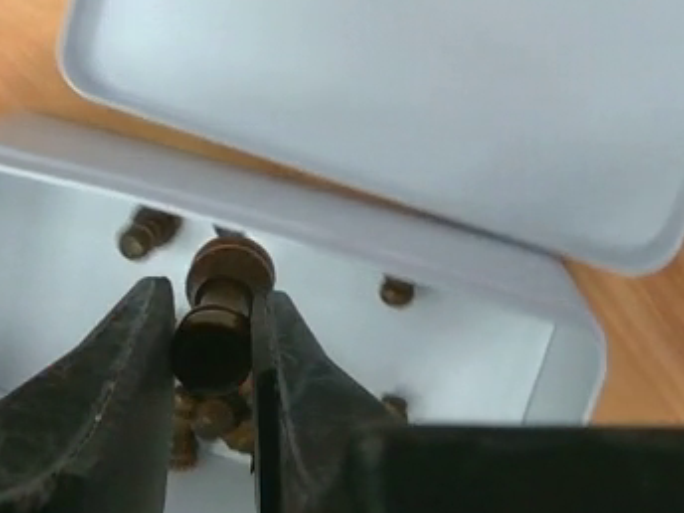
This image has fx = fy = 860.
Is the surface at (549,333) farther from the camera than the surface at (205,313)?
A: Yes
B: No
A: Yes

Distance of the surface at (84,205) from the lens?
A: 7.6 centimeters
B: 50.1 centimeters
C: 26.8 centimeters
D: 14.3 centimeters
C: 26.8 centimeters

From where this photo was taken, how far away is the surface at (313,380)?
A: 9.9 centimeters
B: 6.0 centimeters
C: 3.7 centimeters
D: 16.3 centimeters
A: 9.9 centimeters

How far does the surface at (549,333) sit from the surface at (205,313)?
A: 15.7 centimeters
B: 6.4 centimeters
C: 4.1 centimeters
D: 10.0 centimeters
A: 15.7 centimeters

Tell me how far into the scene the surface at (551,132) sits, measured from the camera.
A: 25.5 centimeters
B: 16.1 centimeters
A: 25.5 centimeters

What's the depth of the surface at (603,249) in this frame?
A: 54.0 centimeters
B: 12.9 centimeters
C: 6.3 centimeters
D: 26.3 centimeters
D: 26.3 centimeters

